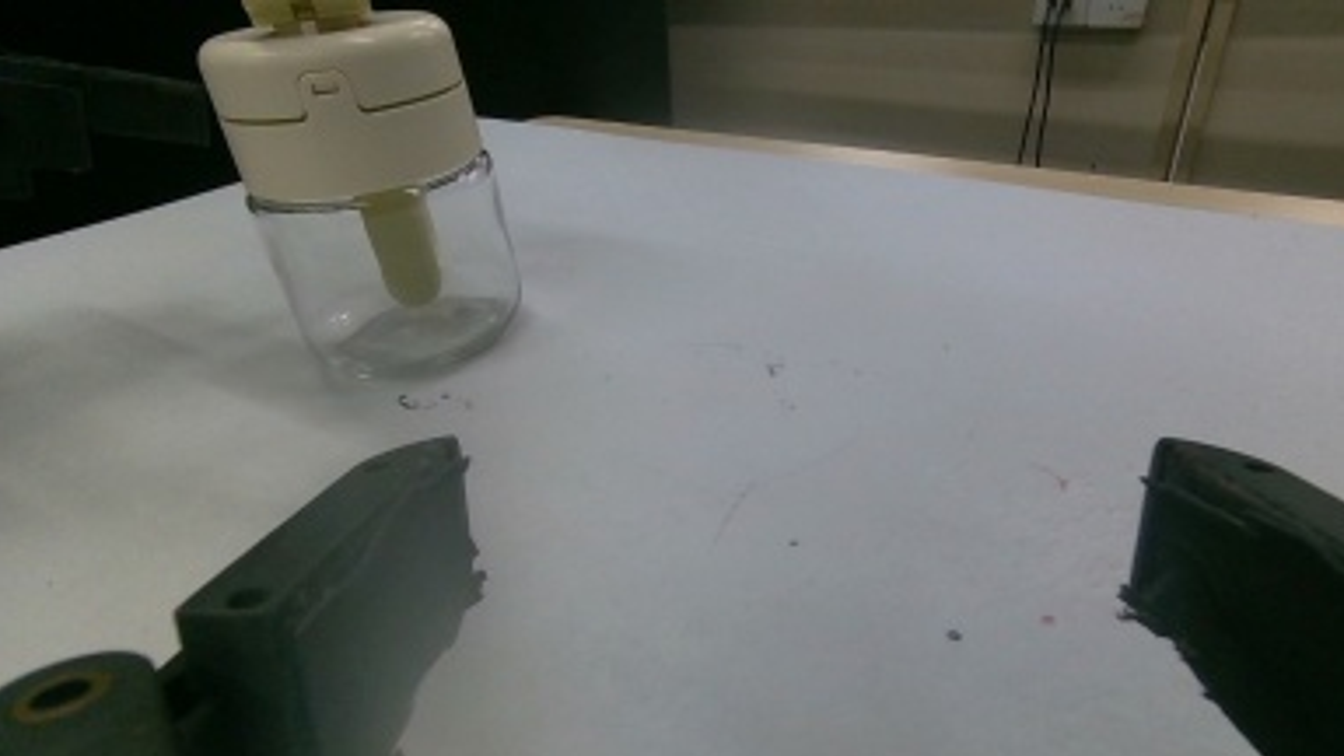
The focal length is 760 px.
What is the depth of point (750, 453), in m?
0.231
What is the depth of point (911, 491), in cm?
21.1
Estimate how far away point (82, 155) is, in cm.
21.7
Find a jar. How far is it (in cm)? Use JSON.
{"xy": [365, 194], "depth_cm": 24.3}
